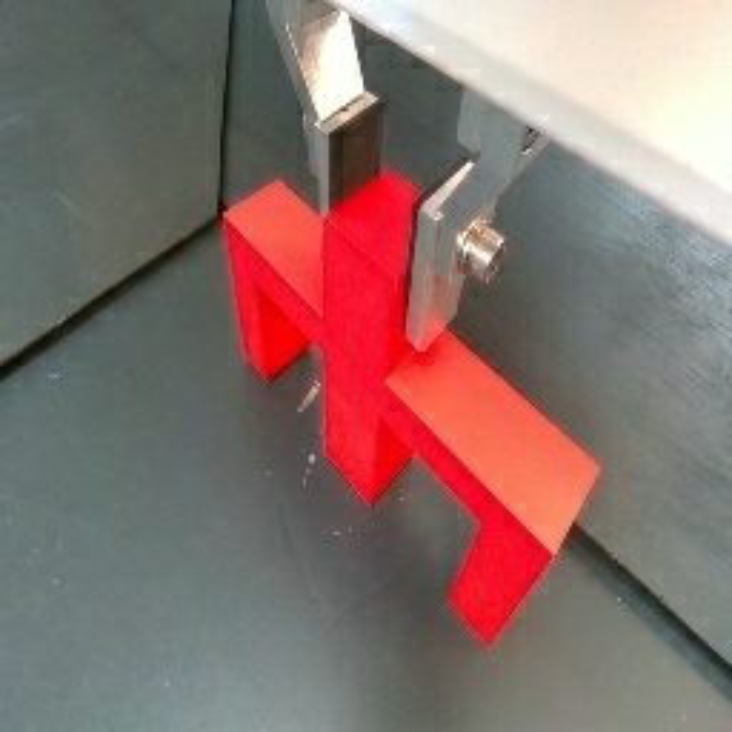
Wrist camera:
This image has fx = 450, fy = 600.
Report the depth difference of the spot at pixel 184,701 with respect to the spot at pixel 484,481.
0.024 meters.

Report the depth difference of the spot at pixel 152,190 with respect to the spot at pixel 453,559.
0.078 meters.

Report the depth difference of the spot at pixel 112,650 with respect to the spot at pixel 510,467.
0.028 meters.

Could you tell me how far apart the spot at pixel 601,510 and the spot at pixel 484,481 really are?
0.082 meters.

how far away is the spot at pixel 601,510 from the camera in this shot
0.185 meters.

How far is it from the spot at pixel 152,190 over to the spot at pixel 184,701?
0.211 meters.

